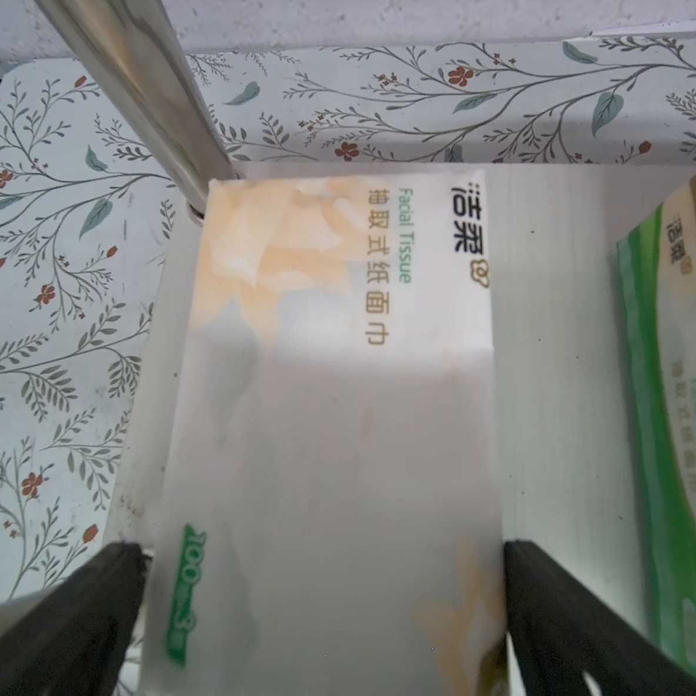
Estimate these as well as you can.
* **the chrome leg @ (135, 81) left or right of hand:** left
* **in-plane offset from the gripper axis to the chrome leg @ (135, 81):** 6.1 cm to the left; 9.9 cm up
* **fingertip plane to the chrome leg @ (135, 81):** 8.4 cm
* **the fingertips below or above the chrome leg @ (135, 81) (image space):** below
